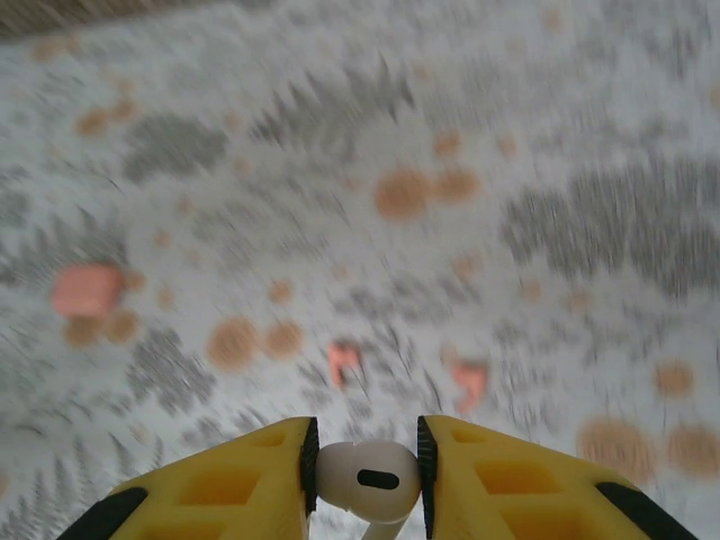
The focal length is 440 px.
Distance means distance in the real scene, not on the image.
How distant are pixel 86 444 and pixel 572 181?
1.347 feet

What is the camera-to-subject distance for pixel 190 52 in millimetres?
478

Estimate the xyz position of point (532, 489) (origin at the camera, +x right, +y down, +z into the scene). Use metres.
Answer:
(0.027, 0.035, 0.070)

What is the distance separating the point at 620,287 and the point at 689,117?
0.458ft

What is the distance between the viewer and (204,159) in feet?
1.35

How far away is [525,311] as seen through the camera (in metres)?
0.29

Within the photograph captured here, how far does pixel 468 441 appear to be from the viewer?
0.258 ft

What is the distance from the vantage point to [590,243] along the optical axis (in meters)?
0.29

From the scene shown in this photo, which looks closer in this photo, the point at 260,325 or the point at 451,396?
the point at 451,396

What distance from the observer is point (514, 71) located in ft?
1.18

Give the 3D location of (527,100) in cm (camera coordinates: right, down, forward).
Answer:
(13.0, -13.4, 34.6)

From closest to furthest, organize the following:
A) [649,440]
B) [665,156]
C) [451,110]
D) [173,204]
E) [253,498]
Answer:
[253,498] < [649,440] < [665,156] < [451,110] < [173,204]

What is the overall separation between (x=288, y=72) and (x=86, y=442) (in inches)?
14.38

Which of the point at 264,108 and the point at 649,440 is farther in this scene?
the point at 264,108

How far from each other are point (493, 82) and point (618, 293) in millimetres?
197

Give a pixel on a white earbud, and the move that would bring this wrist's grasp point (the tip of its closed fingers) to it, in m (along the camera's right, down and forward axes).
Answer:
(362,473), offset (-0.001, 0.005, -0.006)

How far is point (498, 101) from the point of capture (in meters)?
0.35

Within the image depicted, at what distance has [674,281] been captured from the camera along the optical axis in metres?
0.27
